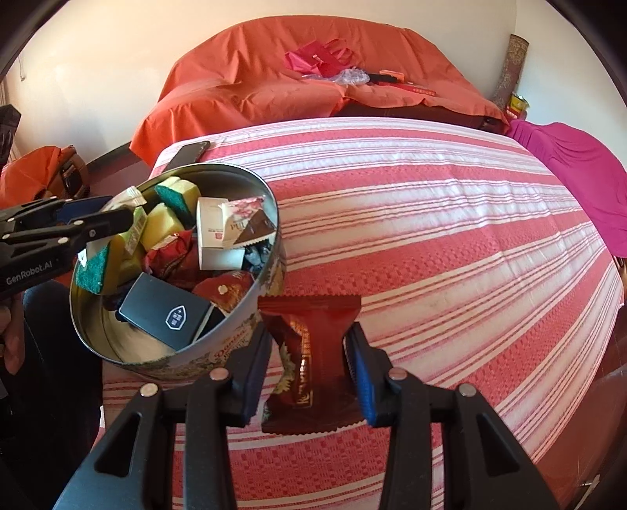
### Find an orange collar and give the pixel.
I don't see any orange collar in this image.

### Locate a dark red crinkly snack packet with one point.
[310, 361]

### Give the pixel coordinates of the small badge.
[176, 317]

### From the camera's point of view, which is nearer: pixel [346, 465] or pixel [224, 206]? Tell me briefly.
That would be pixel [346, 465].

